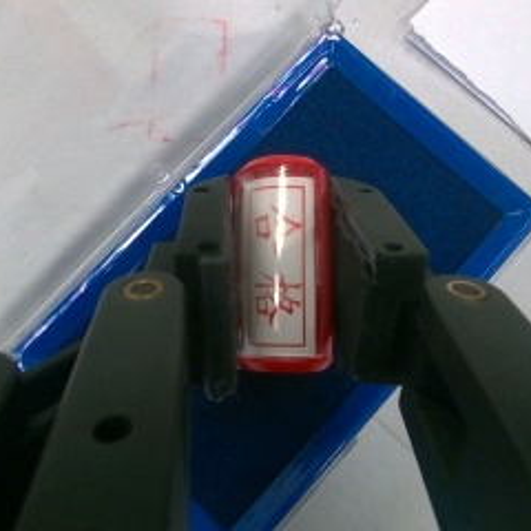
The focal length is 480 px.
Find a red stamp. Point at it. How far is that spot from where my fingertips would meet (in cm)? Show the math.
Where the fingertips would meet: pixel (266, 244), depth ≈ 10.8 cm
Red stamp: pixel (282, 266), depth ≈ 10.3 cm
Forward = object depth - fingertip depth = 10.3 - 10.8 = -0.5 cm
Right of the fingertips ≈ 0.3 cm
Down from the fingertips ≈ 0.5 cm
Distance = sqrt(forward^2 + right^2 + down^2) = sqrt((-0.5)^2 + 0.3^2 + 0.5^2) = 0.8 cm
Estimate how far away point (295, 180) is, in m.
0.105
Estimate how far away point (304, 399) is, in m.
0.130
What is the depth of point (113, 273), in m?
0.132
